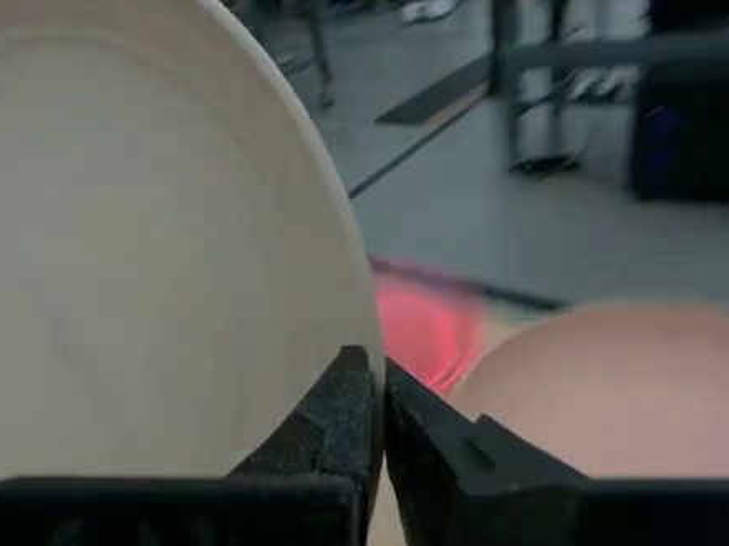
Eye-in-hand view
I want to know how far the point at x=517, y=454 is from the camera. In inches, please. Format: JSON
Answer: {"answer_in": 2.6}
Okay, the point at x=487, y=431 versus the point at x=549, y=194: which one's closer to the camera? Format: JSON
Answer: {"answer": "point at x=487, y=431"}
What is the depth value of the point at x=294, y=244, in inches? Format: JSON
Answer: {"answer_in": 4.7}
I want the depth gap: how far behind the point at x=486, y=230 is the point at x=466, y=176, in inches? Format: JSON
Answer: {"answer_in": 17.7}
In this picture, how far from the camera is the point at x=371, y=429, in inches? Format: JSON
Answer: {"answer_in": 3.2}
